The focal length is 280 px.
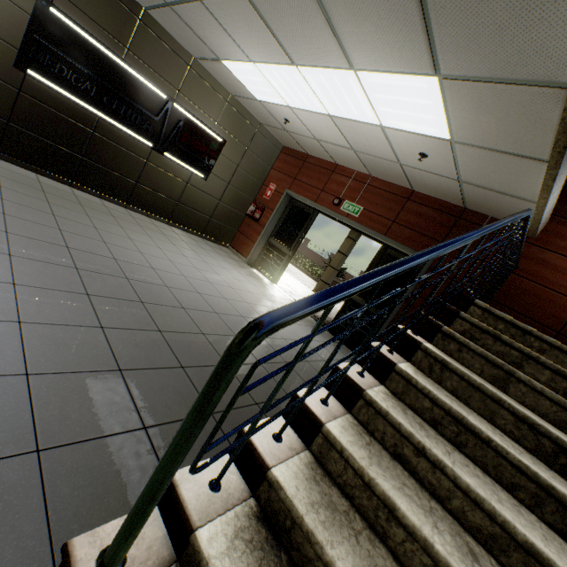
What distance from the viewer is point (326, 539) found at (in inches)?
41.4

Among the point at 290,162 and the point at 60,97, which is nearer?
the point at 60,97

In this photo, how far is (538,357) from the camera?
205cm

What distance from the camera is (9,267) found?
2.30 m

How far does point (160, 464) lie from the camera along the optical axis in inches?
33.8

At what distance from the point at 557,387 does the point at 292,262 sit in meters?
18.1

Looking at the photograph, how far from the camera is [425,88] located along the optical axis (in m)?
2.81

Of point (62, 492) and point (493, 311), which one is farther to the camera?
point (493, 311)

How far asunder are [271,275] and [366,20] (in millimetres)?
5648

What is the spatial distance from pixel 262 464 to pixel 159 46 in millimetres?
6734

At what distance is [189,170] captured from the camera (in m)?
6.52

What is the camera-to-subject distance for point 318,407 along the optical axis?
1519mm

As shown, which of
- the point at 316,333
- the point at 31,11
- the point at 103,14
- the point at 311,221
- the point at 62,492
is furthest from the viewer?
the point at 311,221

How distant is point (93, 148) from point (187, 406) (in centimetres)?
547

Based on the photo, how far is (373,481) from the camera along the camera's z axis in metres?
1.22

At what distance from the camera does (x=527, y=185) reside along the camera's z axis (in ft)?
11.0

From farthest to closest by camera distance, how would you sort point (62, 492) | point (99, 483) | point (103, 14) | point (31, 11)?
point (103, 14)
point (31, 11)
point (99, 483)
point (62, 492)

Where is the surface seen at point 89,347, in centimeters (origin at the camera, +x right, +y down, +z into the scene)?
(-137, 45, 201)

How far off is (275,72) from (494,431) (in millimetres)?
4941

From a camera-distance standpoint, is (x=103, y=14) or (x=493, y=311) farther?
(x=103, y=14)

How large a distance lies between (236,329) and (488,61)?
137 inches

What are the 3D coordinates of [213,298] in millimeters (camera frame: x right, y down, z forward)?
(-1034, 215, 4160)

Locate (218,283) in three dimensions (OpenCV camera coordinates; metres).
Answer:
(-1.13, 0.01, 4.90)
